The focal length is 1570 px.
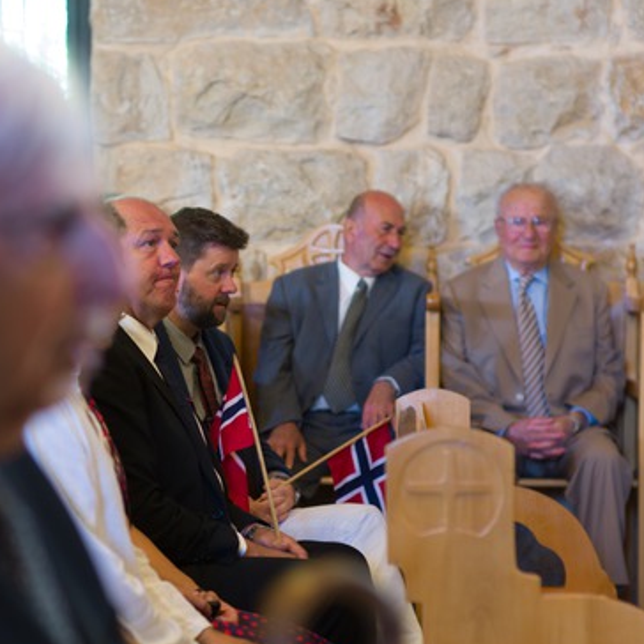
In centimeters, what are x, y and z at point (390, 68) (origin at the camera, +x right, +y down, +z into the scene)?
(23, -87, 550)

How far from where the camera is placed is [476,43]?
5500 millimetres

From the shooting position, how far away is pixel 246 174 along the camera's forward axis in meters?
5.46

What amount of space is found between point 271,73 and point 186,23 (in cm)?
34

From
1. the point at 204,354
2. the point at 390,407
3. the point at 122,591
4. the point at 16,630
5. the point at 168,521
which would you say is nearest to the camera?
the point at 16,630

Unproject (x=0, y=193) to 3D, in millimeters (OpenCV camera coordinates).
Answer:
(-185, -74, 907)

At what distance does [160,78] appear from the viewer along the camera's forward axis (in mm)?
5467

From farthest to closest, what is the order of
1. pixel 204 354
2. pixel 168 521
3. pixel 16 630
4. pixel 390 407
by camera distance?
1. pixel 390 407
2. pixel 204 354
3. pixel 168 521
4. pixel 16 630

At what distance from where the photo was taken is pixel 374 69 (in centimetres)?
550

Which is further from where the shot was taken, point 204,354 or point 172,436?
point 204,354

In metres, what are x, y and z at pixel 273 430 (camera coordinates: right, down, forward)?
(-0.15, 0.33, 4.80)

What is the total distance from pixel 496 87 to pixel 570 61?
262 mm

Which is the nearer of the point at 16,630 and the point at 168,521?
the point at 16,630

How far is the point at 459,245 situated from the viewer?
5.50 metres

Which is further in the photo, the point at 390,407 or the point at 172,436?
the point at 390,407

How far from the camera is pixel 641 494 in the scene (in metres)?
4.79

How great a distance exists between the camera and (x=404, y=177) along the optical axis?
552 cm

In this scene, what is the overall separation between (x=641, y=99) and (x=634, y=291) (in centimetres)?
72

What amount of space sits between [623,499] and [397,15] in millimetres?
1859

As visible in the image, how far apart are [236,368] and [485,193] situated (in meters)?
1.91

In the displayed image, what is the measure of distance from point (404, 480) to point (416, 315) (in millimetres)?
3121

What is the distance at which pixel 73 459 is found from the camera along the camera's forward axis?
168cm

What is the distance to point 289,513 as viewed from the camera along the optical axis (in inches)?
145
